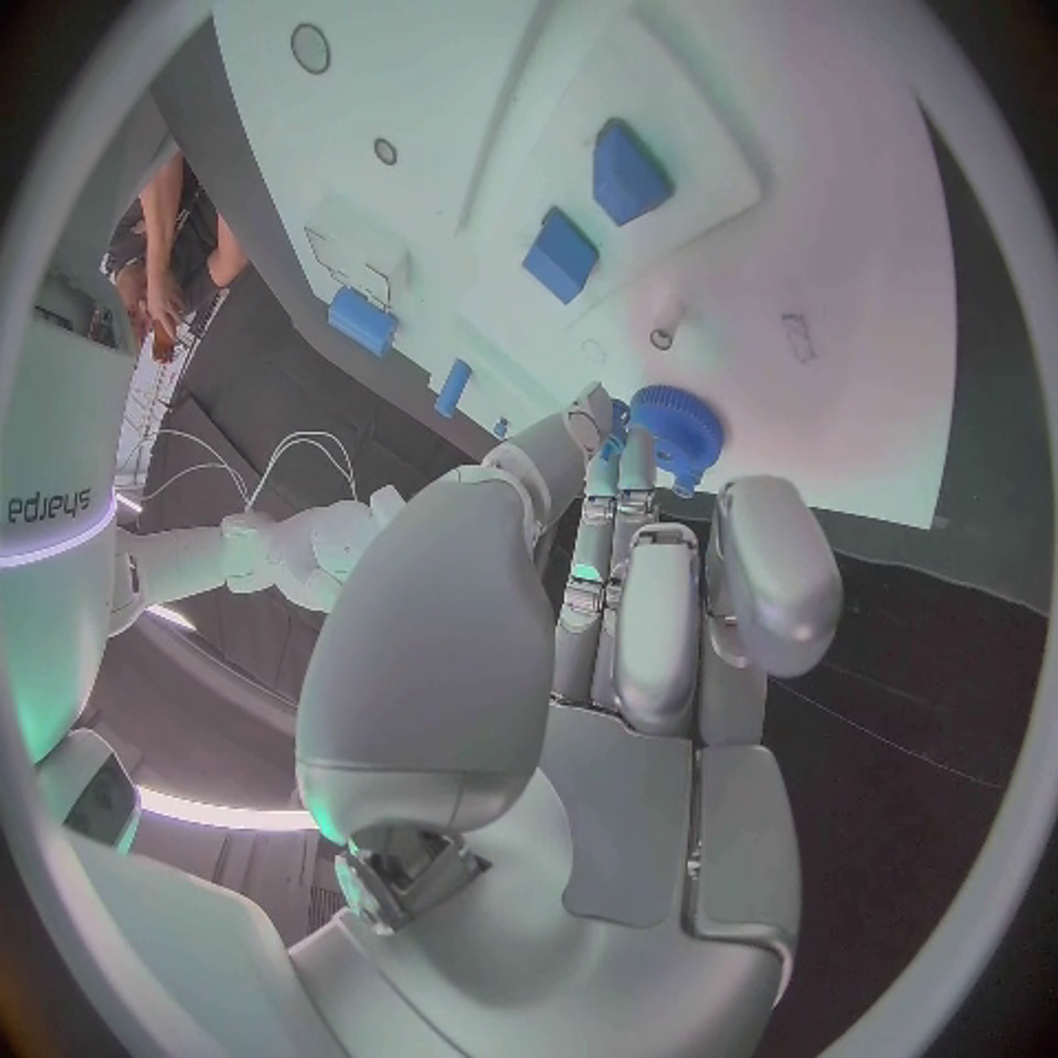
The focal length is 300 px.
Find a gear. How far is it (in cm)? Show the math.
Pixel: (673, 422)
Edges: (650, 387), (709, 467)
Apparent size = √((709 - 650)² + (467 - 387)²) = 99 px
Real size ≈ 4.6 cm
Depth = focal length × real size / apparent size = 300 × 4.6 / 99 = 13.9 cm
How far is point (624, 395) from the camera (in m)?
0.161
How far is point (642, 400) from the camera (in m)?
0.142
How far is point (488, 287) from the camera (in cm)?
14.3
